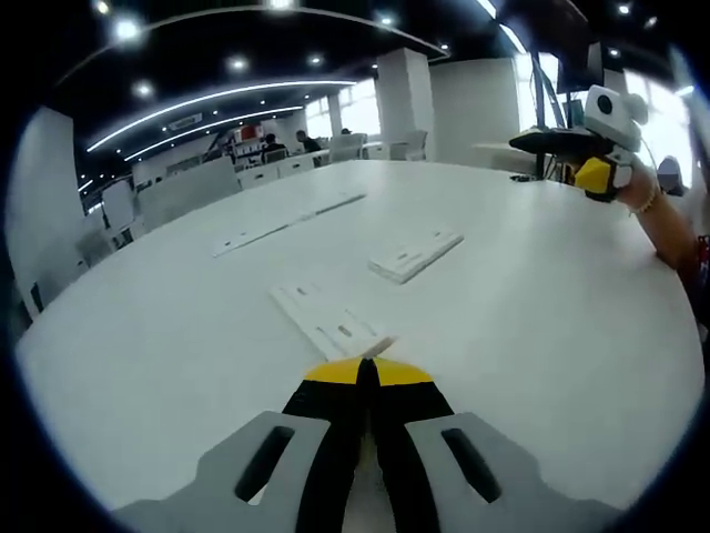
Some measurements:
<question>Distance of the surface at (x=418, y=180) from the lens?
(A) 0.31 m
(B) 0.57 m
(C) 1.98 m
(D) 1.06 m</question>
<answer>(B) 0.57 m</answer>
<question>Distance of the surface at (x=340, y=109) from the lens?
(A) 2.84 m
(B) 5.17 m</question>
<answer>(B) 5.17 m</answer>
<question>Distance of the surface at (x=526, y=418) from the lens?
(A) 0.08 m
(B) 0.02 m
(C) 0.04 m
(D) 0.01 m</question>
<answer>(A) 0.08 m</answer>
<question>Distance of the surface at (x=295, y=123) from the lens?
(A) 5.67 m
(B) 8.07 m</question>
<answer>(A) 5.67 m</answer>
